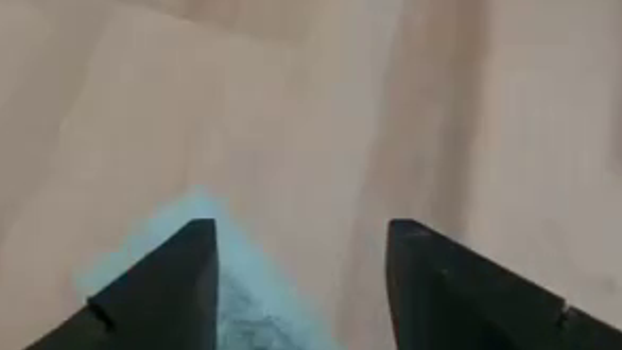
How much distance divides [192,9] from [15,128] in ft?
0.17

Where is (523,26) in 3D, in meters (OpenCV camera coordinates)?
(0.056, -0.040, 0.187)

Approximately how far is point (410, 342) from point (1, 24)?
117mm

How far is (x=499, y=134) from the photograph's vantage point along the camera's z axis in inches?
6.71

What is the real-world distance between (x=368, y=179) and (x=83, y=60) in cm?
7.1

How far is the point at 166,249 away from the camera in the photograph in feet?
0.30

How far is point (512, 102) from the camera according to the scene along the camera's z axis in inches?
6.90

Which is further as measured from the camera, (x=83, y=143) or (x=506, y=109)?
(x=506, y=109)

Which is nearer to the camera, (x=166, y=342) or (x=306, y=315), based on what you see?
(x=166, y=342)

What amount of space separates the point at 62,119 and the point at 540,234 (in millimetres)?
110

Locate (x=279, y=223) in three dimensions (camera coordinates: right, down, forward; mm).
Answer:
(-7, 10, 147)

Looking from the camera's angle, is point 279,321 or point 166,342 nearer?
point 166,342

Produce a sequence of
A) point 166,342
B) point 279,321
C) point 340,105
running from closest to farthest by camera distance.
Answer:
point 166,342
point 279,321
point 340,105

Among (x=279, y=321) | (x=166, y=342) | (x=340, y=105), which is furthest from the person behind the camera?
(x=340, y=105)

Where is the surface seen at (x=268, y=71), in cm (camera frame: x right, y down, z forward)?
(-1.0, -2.5, 16.3)

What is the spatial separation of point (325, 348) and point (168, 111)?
6.1 centimetres

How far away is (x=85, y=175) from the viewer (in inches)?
5.57

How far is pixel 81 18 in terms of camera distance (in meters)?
0.16

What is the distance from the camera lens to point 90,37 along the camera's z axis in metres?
0.15

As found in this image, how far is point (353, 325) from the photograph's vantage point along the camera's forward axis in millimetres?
142

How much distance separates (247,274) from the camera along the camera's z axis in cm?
14.1

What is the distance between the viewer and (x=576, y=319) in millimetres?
76

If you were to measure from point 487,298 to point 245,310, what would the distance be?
0.07 meters
